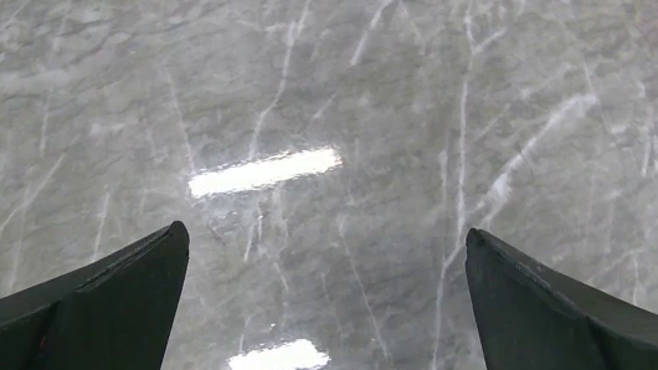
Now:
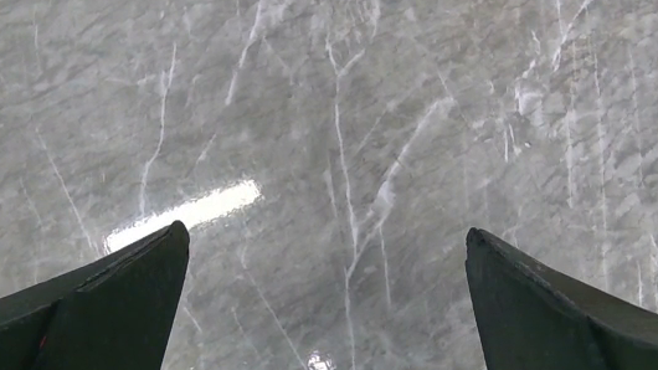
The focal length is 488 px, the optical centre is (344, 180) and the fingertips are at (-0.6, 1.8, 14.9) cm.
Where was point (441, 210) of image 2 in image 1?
[558, 215]
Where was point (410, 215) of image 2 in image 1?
[523, 214]
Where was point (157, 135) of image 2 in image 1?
[276, 86]
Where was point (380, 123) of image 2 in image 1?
[509, 111]
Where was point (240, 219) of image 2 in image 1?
[345, 185]
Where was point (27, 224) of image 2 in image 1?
[143, 152]
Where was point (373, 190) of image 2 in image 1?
[488, 180]
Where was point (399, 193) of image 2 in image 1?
[516, 188]
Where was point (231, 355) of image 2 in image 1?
[313, 321]
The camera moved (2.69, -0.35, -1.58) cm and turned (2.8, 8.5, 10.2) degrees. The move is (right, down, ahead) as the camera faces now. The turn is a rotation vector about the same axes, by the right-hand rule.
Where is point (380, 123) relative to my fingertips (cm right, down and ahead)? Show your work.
Match in image 1: (509, 111)
Lens distortion: small
Without the rotation = (509, 111) rotated by (-2.8, -8.5, -10.2) degrees = (419, 116)
Parallax in x = 419 - 380 = 39 px
Pixels from centre = 419 - 344 = 75 px
Depth = (focal length · move right - pixels from centre · move ahead) / parallax = (488 · 2.69 - 75 · (-1.58)) / 39 = (1312.72 - (-118.5)) / 39 = 1431.22 / 39 = 36.7 cm
Right of the camera = (x - centre x) · depth / focal length = (380 - 344) · 36.7 / 488 = 2.7 cm
Down from the camera = (y - centre y) · depth / focal length = (123 - 180) · 36.7 / 488 = -4.3 cm
Offset = (right, down, depth) - fingertips = (2.7, -4.3, 36.7) - (-0.6, 1.8, 14.9) = (3.3, -6.1, 21.8) cm
Between the fingers? no
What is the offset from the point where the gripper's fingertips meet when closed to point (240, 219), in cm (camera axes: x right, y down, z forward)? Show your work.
Match in image 1: (345, 185)
Lens distortion: small
Without the rotation = (345, 185) rotated by (-2.8, -8.5, -10.2) degrees = (275, 215)
Parallax in x = 275 - 240 = 35 px
Pixels from centre = 275 - 344 = -69 px
Depth = (focal length · move right - pixels from centre · move ahead) / parallax = (488 · 2.69 - (-69) · (-1.58)) / 35 = (1312.72 - 109.02) / 35 = 1203.7 / 35 = 34.4 cm
Right of the camera = (x - centre x) · depth / focal length = (240 - 344) · 34.4 / 488 = -7.3 cm
Down from the camera = (y - centre y) · depth / focal length = (219 - 180) · 34.4 / 488 = 2.7 cm
Offset = (right, down, depth) - fingertips = (-7.3, 2.7, 34.4) - (-0.6, 1.8, 14.9) = (-6.7, 0.9, 19.5) cm
Between the fingers? no
